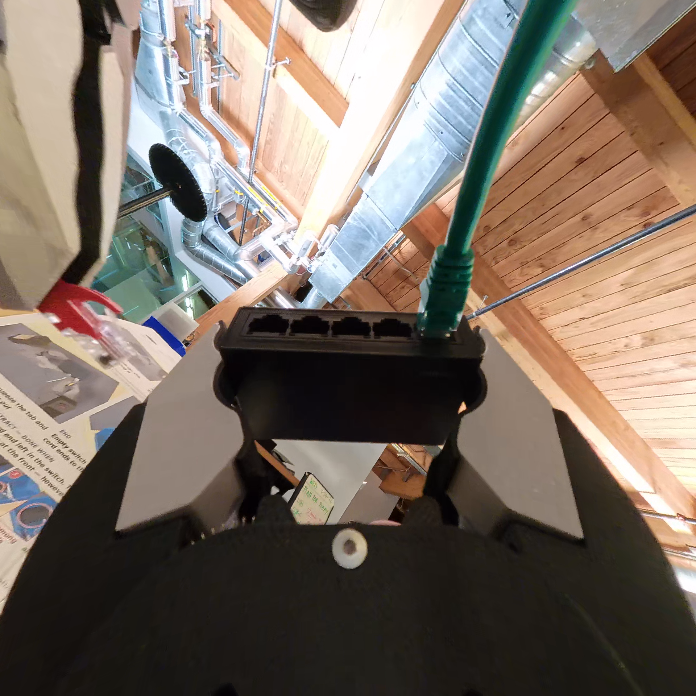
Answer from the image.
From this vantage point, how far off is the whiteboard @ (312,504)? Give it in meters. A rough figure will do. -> Roughly 1.37 m.
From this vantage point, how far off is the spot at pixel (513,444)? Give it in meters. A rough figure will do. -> Roughly 0.07 m.
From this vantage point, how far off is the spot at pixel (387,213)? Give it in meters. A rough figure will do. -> Roughly 1.79 m.
